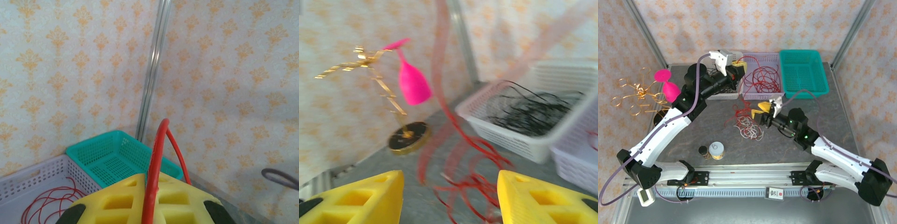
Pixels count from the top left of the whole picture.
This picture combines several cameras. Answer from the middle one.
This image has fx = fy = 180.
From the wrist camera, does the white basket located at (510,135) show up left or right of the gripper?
Right.
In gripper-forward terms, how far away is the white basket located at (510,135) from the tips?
0.223 m.
